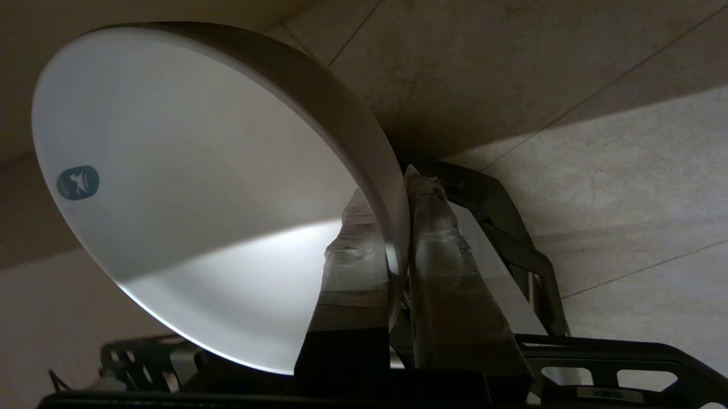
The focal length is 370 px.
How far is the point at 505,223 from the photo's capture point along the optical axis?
546mm

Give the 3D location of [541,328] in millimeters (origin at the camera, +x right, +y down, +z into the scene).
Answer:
(259, 179, 535)

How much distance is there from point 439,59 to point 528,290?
38.7 cm

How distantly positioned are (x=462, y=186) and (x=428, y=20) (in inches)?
10.68

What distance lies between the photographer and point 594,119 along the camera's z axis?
0.573 m

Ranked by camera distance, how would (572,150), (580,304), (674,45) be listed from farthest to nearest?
(580,304) > (572,150) > (674,45)

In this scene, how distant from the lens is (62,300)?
0.864 m

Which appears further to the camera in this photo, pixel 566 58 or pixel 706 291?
pixel 706 291

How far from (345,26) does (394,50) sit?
0.303 ft

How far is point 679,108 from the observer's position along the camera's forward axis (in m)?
0.527

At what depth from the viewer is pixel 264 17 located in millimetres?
626

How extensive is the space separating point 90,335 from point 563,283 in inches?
43.87

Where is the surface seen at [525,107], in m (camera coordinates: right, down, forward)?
(0.264, -0.164, 0.601)

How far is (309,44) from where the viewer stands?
0.662 m

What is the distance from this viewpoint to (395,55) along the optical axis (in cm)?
61.7

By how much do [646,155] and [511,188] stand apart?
0.211 metres

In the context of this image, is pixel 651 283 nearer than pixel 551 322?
No

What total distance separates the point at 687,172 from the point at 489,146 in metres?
0.300

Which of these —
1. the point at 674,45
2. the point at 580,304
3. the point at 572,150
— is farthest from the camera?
the point at 580,304

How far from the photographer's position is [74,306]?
34.74 inches

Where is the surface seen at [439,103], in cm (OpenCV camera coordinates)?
(13.1, -18.3, 64.5)

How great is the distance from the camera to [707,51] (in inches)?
18.98

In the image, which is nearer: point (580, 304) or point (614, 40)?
point (614, 40)
